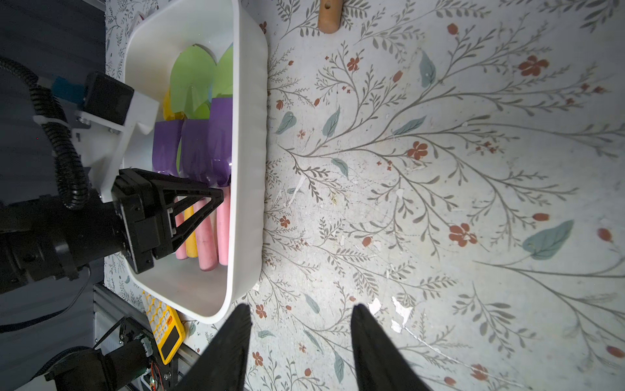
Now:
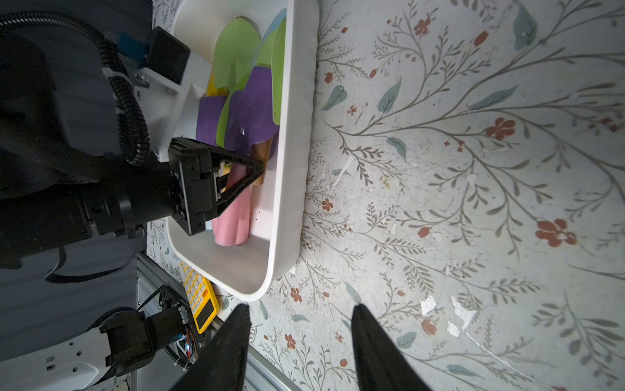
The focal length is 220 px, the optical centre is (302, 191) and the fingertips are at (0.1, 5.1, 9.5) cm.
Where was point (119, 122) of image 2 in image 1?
[56, 165]
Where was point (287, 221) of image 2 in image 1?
[245, 240]
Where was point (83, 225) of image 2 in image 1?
[13, 275]
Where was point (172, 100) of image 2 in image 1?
[115, 138]
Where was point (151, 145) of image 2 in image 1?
[93, 185]
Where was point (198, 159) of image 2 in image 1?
[142, 199]
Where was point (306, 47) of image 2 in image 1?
[255, 79]
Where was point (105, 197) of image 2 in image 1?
[39, 243]
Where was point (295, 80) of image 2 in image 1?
[244, 111]
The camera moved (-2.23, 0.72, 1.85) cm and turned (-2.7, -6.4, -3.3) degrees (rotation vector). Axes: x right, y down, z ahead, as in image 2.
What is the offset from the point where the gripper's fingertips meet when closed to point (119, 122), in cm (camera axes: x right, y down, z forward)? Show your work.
Same point in image 1: (56, 165)
Lens distortion: small, but non-square pixels can throw off triangulation
Depth ≈ 16.9 cm
Right of the camera ≈ -14.1 cm
Down from the camera ≈ -5.0 cm
Offset = (right, down, depth) − fingertips = (-14.1, -5.0, 16.9) − (0.1, 5.1, 9.5) = (-14.2, -10.1, 7.4) cm
Is that point where the fingertips would close? no
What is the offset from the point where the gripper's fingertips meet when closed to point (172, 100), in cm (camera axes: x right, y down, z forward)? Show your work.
Same point in image 1: (115, 138)
Lens distortion: small, but non-square pixels can throw off triangulation
Depth ≈ 18.4 cm
Right of the camera ≈ -10.9 cm
Down from the camera ≈ -7.2 cm
Offset = (right, down, depth) − fingertips = (-10.9, -7.2, 18.4) − (0.1, 5.1, 9.5) = (-11.0, -12.3, 8.9) cm
Is that point where the fingertips would close? no
